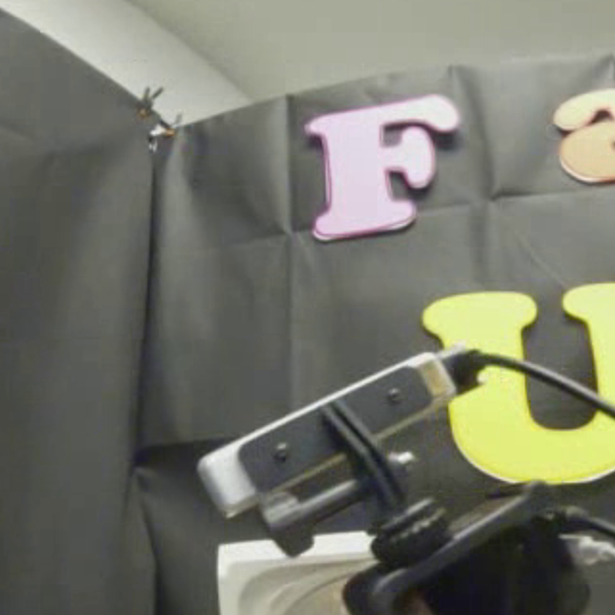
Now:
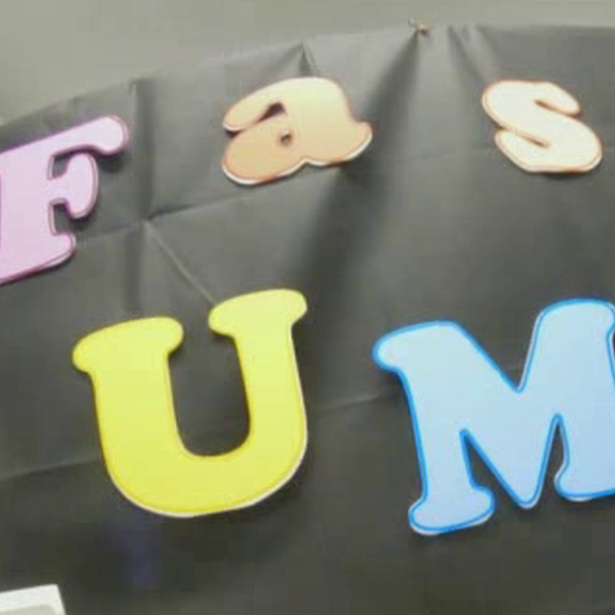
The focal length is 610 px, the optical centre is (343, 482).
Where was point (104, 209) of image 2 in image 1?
[442, 184]
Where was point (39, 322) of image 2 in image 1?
[374, 282]
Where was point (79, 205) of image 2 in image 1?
[417, 176]
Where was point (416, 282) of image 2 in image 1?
out of view
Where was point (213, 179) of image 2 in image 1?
[551, 171]
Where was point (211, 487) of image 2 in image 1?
[555, 460]
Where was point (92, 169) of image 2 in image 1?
[427, 144]
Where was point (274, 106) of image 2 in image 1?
[602, 112]
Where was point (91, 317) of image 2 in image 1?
[436, 283]
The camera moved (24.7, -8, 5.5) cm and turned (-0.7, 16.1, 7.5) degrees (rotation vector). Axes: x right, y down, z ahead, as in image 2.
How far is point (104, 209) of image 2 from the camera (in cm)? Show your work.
In image 1: (442, 184)
Lens distortion: too large to triangulate
Estimated depth ≈ 90.8 cm
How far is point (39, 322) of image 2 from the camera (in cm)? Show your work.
In image 1: (374, 282)
Lens distortion: too large to triangulate
Estimated depth ≈ 89.7 cm
